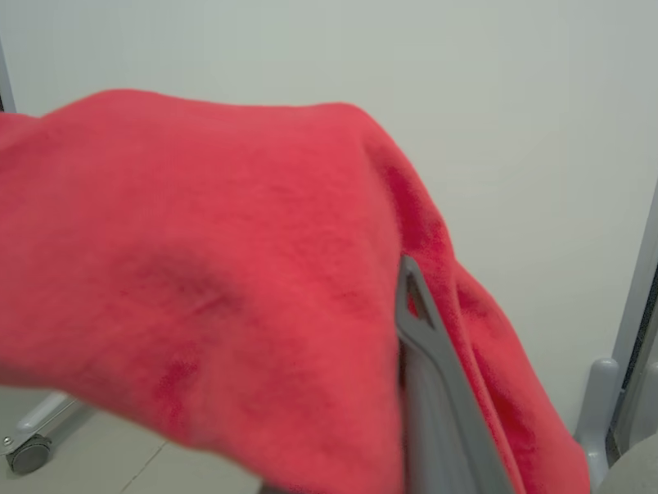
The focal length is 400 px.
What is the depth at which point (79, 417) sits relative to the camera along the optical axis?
86.7cm

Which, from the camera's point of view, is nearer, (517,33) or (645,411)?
(517,33)

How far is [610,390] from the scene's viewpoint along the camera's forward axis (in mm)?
567

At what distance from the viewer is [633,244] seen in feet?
1.602

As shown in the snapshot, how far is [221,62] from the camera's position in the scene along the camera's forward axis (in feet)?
1.869

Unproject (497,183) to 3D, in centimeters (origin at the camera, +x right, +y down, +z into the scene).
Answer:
(22.5, -8.7, 51.6)

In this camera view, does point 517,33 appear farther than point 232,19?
No

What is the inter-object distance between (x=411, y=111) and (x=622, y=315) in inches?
16.72

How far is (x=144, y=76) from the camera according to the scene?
0.612 meters

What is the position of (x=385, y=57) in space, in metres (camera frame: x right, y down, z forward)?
(0.070, -0.240, 0.504)

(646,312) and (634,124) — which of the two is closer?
(634,124)

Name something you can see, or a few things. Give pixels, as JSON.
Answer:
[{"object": "clothing", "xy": [180, 266]}]

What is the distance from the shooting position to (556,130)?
47.1 cm

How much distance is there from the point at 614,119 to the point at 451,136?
0.663ft

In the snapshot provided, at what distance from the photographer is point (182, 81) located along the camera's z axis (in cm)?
59.6

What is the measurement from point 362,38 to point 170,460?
76.3cm

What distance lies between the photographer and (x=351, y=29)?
0.504 meters

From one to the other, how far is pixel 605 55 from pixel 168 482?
2.978 feet
